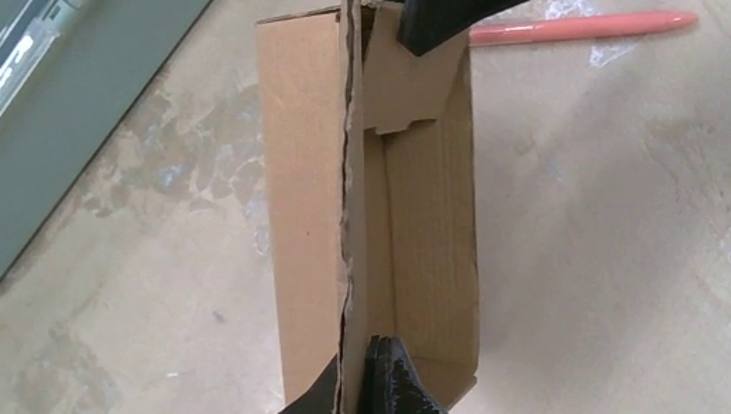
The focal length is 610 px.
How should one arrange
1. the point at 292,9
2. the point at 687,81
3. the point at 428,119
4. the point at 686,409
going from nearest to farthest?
the point at 428,119, the point at 686,409, the point at 687,81, the point at 292,9

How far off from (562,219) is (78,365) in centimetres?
35.4

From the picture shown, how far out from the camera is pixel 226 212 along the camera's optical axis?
0.419m

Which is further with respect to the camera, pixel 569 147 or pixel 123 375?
pixel 123 375

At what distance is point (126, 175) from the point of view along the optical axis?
0.452m

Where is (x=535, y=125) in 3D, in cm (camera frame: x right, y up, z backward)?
(10.0, 4.8, -35.4)

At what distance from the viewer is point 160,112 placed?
44.9 centimetres

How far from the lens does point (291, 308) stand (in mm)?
231

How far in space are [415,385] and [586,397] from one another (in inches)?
9.85

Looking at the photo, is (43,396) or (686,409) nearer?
(686,409)

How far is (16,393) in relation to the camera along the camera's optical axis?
0.463 m

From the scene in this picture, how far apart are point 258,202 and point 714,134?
0.278 metres

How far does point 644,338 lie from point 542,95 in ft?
0.491

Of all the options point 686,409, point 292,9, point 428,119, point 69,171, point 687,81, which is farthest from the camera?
point 69,171

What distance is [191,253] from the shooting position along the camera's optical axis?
0.424 meters

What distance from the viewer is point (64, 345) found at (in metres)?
0.453

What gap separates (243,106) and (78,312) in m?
0.195

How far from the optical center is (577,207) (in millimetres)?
339

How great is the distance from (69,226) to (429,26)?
357 millimetres

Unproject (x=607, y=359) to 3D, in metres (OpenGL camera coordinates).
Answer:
(0.134, -0.084, -0.322)

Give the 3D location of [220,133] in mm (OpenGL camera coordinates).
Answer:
(-99, 50, -429)

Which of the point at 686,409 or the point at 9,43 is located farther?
the point at 9,43

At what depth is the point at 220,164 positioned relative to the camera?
0.426m
